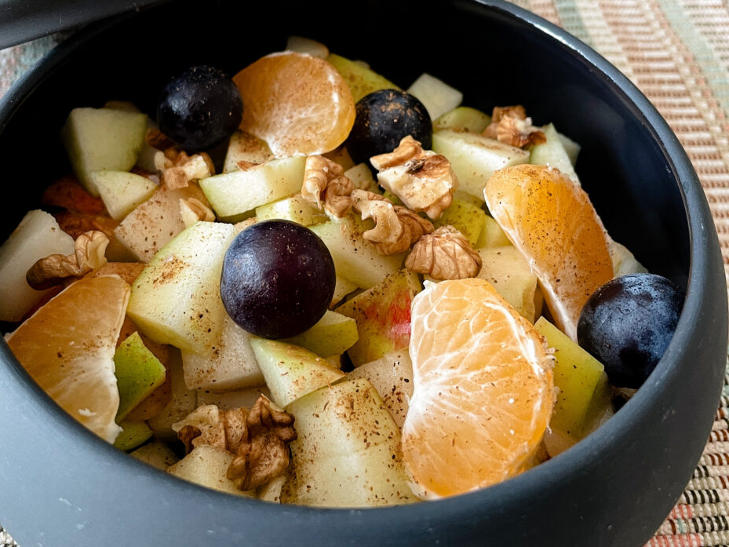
Question: How long would a straight line from the dark purple grape at x=278, y=278 to the pear chunk at x=184, y=289 be (meters)?
Answer: 0.023 m

Question: distance camera the orange citrus segment at x=473, y=389
1. 0.106 m
2. 0.438 m
3. 0.216 m
4. 0.052 m
Answer: 3.

Question: Estimate depth: the green apple piece with skin at x=574, y=389.
1. 0.110 m
2. 0.231 m
3. 0.335 m
4. 0.159 m
Answer: 2.

Question: What distance is the pear chunk at x=184, y=289 from the camera at?
1. 0.240 m
2. 0.127 m
Answer: 1.

Question: How far away from the viewer does the point at x=493, y=331 sit?
1. 0.219 m
2. 0.551 m
3. 0.874 m
4. 0.348 m
Answer: 1.

